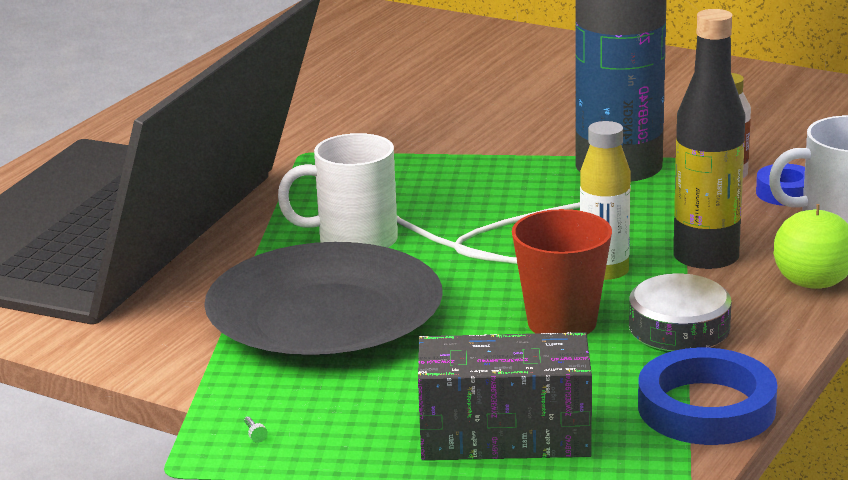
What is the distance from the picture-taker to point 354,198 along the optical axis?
172.9cm

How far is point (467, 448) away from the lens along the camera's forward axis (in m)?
1.434

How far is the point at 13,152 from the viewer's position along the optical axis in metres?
3.839

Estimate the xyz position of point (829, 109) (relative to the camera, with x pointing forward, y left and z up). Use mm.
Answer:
(2027, -435, 140)

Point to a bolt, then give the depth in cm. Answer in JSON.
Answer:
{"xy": [256, 430], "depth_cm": 146.5}

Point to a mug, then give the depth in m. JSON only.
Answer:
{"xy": [819, 168], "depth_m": 1.744}

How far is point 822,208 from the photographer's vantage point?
175.7cm

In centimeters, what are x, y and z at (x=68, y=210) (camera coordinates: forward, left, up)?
(183.7, 34.5, 2.9)

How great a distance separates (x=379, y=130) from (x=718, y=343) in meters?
0.569

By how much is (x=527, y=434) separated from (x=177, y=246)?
47.2cm

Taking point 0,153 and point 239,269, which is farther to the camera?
point 0,153

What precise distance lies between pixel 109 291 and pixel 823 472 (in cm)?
107.3

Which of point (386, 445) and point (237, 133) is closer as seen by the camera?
point (386, 445)

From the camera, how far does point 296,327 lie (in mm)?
1626

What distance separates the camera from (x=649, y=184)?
187.0 centimetres

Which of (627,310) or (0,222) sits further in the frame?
(0,222)

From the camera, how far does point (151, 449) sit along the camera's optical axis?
111.03 inches

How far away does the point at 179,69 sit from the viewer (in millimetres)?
2201

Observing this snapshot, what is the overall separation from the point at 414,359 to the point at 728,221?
1.058ft
